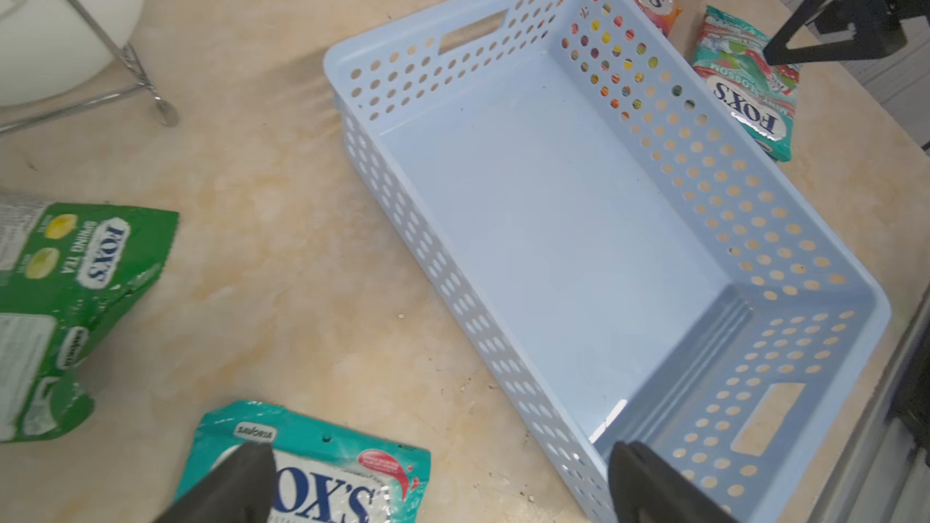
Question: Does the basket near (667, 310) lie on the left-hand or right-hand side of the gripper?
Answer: right

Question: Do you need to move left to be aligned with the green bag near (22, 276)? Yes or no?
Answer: yes

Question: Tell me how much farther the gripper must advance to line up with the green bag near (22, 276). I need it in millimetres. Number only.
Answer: 107

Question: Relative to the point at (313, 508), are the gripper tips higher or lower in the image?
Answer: higher

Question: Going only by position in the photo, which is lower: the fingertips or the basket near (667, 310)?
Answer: the fingertips

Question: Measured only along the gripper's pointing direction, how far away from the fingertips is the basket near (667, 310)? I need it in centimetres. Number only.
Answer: 18.5

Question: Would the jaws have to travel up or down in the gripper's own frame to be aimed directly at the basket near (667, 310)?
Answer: down

